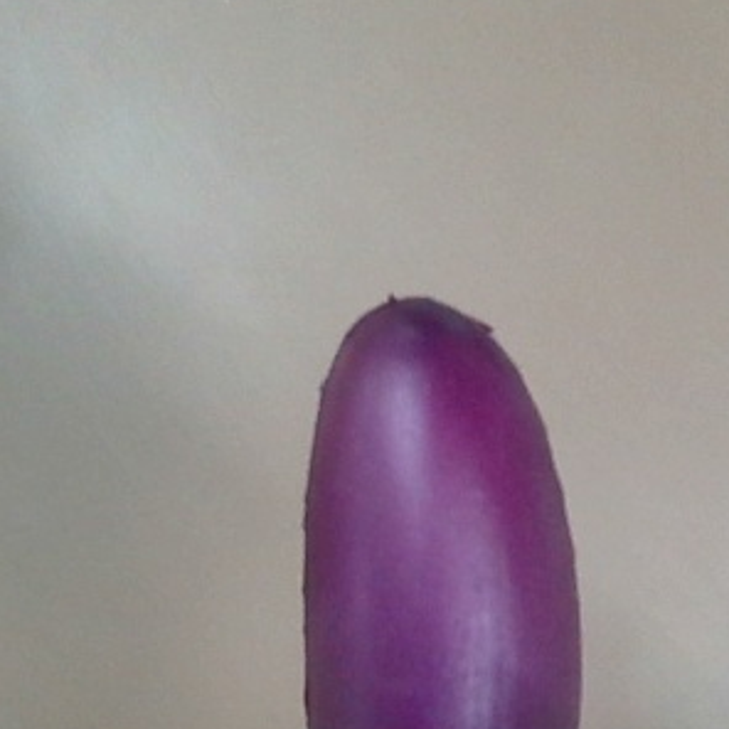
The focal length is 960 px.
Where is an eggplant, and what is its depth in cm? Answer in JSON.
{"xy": [439, 552], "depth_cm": 11.2}
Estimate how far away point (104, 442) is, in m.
0.40
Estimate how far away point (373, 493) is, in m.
0.11
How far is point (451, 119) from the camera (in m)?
0.41
